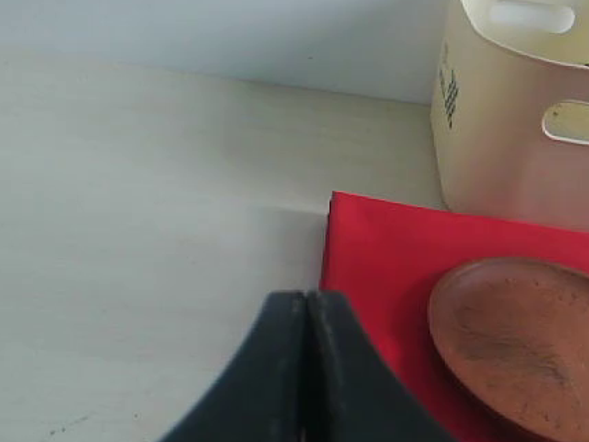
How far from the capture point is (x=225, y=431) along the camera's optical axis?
76 millimetres

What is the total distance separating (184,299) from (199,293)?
0.42 inches

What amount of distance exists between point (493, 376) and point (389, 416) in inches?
12.13

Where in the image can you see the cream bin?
[575,109]

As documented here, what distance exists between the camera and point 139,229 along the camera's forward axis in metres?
0.464

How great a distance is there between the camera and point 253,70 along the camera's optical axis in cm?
68.5

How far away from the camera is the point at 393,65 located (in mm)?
671

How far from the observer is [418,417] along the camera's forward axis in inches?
3.14

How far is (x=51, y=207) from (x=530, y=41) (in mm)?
472

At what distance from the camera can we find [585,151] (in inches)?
18.16

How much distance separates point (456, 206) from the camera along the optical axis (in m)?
0.524

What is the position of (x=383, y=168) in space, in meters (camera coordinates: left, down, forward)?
(-0.077, -0.045, 0.577)

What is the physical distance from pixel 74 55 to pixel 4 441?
1.507 feet

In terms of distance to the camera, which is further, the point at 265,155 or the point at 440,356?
the point at 265,155

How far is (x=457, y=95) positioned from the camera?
52.8 cm

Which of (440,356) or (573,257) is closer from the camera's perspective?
(440,356)

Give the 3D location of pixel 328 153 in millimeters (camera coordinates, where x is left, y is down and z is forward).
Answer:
(-30, -59, 585)

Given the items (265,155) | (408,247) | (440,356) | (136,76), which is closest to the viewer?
(440,356)
